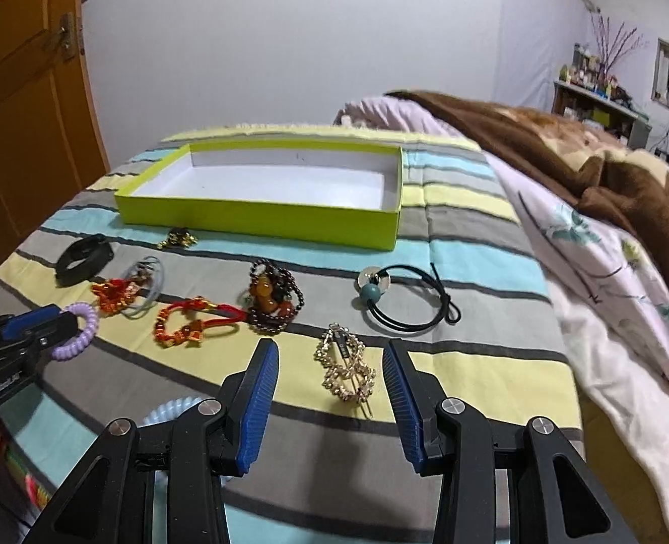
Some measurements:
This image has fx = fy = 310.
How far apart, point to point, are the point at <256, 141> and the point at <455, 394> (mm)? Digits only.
340
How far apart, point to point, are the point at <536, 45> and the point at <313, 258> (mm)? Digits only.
2268
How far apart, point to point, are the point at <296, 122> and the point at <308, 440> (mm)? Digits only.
1434
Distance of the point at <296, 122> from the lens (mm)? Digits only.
1323
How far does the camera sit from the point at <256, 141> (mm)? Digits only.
347
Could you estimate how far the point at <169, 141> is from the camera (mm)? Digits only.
492
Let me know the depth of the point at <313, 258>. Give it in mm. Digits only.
225
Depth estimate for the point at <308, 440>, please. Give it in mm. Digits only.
127
